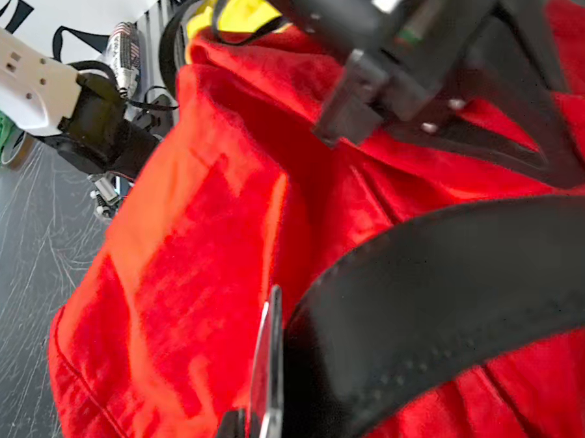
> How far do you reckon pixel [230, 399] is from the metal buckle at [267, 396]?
Around 19.1 cm.
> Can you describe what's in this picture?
A wide black strap with a shiny metal piece is close to the camera in front of rumpled red fabric, with black robot parts above it, a white and black robot arm at the left, and a scratched dark grey surface beneath.
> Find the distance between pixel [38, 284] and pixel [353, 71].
Roughly 63.4 cm in a straight line.
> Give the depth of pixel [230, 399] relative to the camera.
24.9 cm or so.
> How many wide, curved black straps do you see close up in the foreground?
There is one wide black strap in the foreground.
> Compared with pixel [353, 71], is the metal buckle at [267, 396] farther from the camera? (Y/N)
N
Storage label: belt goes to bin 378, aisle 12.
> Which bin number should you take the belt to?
The belt should go to bin 378.
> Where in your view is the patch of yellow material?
At the top, left of centre
